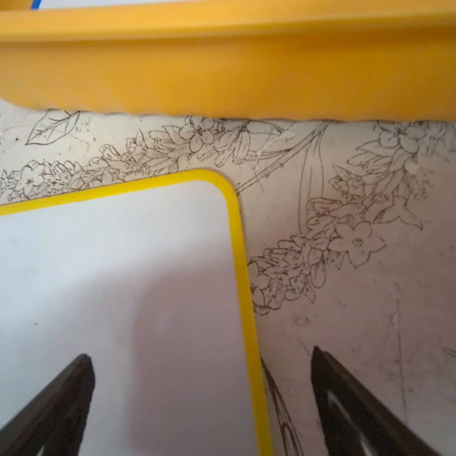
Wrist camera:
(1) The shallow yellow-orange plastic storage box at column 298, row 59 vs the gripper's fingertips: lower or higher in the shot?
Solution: higher
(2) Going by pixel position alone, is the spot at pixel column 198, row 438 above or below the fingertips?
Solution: below
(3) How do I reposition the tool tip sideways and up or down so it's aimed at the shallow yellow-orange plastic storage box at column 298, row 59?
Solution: right 1.3 in and up 3.8 in
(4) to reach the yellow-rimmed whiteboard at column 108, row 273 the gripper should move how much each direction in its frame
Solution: left 2.0 in, up 0.2 in and forward 1.9 in
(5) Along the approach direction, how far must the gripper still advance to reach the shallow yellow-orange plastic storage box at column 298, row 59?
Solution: 1.8 in
